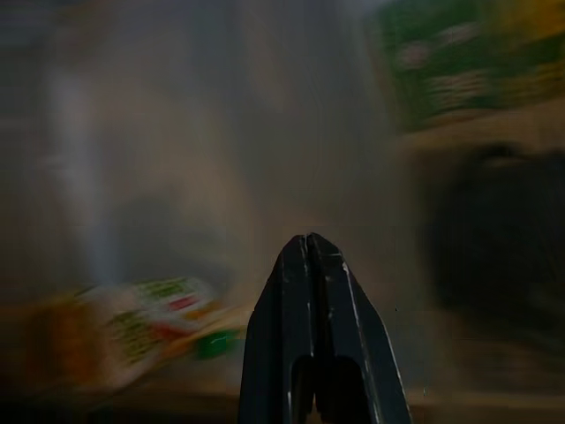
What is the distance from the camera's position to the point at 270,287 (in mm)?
84

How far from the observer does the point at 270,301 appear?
0.080 m

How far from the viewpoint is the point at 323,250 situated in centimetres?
9.3

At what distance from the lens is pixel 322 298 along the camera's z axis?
0.077m

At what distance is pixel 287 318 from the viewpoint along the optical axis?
0.242 ft

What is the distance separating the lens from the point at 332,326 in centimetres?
7.0

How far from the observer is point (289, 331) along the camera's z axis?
0.234 ft

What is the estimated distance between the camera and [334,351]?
66 mm
